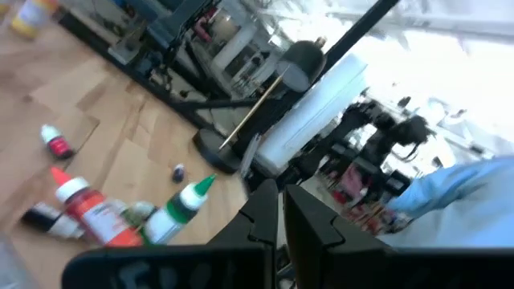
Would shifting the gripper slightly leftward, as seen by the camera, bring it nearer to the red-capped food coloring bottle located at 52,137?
yes
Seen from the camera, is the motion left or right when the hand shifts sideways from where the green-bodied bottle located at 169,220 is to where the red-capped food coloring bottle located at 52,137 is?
left
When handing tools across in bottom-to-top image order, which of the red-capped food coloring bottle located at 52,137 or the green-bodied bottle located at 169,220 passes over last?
the red-capped food coloring bottle
